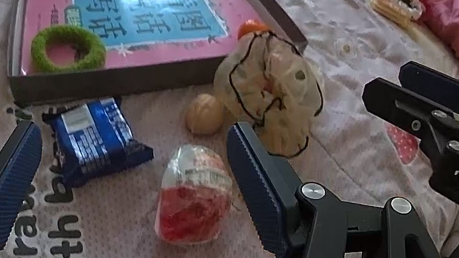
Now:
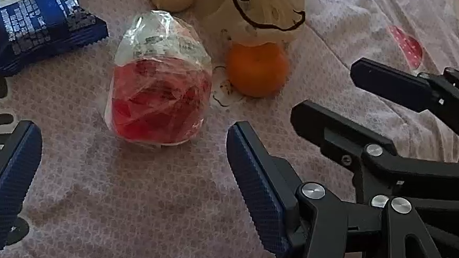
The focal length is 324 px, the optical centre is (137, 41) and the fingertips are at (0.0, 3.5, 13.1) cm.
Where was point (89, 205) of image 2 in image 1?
out of view
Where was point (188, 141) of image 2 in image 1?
[212, 239]
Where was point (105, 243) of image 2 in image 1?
out of view
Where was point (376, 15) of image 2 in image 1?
[375, 121]
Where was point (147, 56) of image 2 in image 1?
[186, 184]
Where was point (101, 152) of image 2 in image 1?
[146, 245]
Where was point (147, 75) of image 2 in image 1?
[185, 198]
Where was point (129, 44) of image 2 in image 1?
[172, 173]
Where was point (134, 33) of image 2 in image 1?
[176, 163]
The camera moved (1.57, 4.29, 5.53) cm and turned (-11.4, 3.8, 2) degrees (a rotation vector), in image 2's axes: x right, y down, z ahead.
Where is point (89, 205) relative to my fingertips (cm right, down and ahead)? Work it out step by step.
Match in image 1: out of view, so can't triangulate
Depth by eye: about 13.8 cm
Right of the camera: about -2.2 cm
Down from the camera: about 7.8 cm
From the fingertips = (right, down, depth) - fingertips = (-2.2, 7.8, 13.8) - (0.0, 3.5, 13.1) = (-2.2, 4.3, 0.7) cm
Between the fingers? no
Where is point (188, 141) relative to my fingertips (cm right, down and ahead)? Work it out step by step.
Match in image 1: (212, 239)
Lens distortion: too large to triangulate
Depth by eye: about 16.1 cm
Right of the camera: about 2.7 cm
Down from the camera: about 5.2 cm
From the fingertips = (right, down, depth) - fingertips = (2.7, 5.2, 16.1) - (0.0, 3.5, 13.1) = (2.7, 1.7, 3.0) cm
Between the fingers? no
